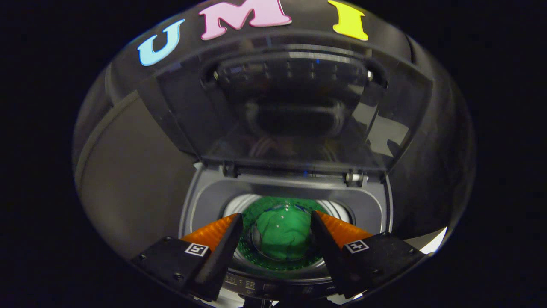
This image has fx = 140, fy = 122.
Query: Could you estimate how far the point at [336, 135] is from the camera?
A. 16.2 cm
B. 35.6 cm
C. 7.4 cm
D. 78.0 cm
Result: A
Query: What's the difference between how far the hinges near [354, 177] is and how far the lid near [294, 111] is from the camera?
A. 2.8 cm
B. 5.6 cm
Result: B
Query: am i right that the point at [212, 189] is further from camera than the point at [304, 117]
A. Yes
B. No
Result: A
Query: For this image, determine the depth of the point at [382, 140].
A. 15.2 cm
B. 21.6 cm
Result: A
